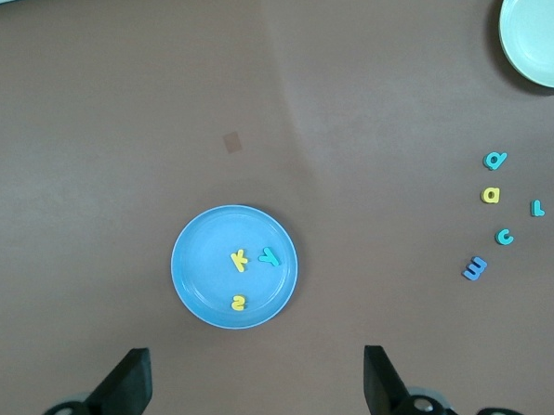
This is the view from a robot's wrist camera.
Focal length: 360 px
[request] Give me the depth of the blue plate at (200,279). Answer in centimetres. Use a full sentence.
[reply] The blue plate at (200,279) appears at a camera distance of 58 cm.
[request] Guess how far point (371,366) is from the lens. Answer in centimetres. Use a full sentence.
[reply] The depth of point (371,366) is 13 cm.
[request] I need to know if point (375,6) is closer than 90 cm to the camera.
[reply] yes
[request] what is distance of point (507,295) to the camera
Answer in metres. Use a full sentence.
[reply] Point (507,295) lies at roughly 0.58 m from the camera.
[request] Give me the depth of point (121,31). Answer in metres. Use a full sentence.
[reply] From where the picture was taken, point (121,31) is about 0.56 m away.
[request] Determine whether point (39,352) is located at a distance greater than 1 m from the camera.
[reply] no
